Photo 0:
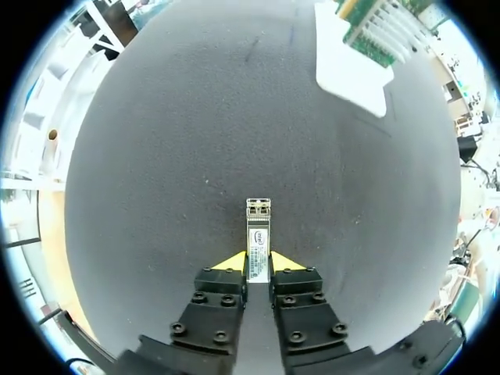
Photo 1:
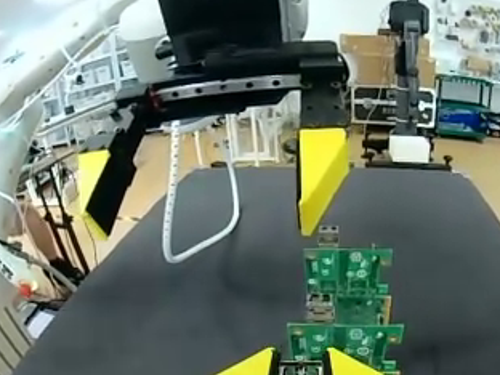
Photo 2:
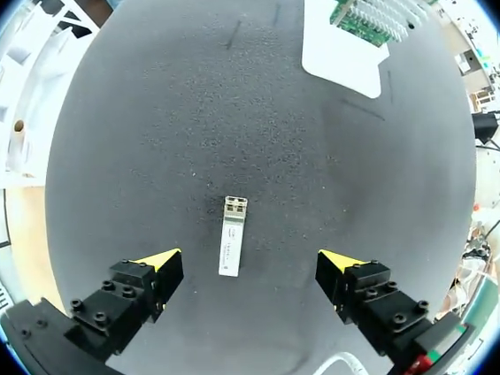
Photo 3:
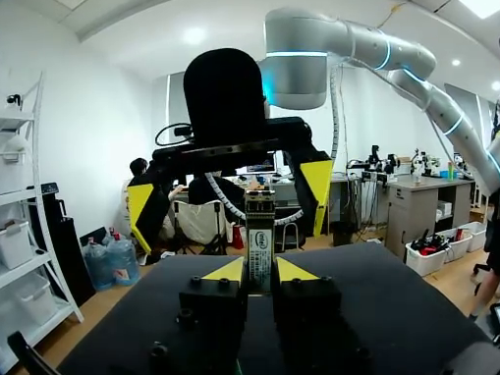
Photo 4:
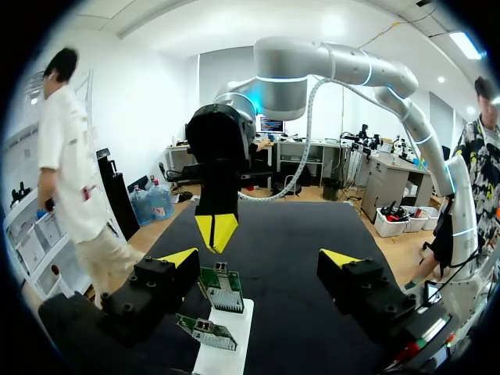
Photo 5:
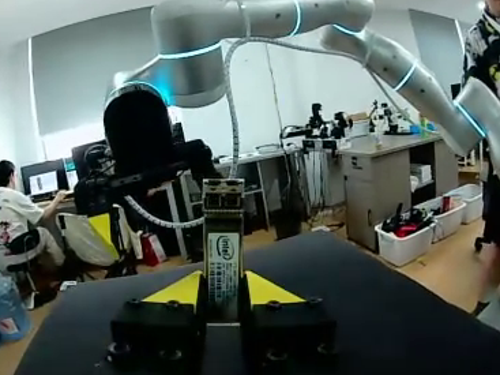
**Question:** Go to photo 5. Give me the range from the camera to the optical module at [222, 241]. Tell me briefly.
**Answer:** Roughly 0.113 m from the viewpoint.

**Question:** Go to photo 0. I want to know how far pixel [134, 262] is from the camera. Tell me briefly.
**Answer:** 0.099 m or so.

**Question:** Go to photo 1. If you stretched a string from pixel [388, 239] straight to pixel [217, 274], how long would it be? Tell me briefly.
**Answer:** ~0.265 m

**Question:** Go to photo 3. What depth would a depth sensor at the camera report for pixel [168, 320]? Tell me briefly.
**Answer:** I'd say 0.313 m.

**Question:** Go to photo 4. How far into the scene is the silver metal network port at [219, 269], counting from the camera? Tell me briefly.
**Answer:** About 0.188 m from the camera.

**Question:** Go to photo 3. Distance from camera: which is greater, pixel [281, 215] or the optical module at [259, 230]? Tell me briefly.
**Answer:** Pixel [281, 215], it's more distant.

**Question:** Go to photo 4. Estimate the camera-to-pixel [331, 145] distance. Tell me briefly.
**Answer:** It's 2.209 m away.

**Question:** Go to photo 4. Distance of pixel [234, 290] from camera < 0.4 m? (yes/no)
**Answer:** Yes.

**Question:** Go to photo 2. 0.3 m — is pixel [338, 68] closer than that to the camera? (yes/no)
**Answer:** Yes.

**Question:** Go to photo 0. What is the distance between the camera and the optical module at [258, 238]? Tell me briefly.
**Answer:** Maybe 0.101 m.

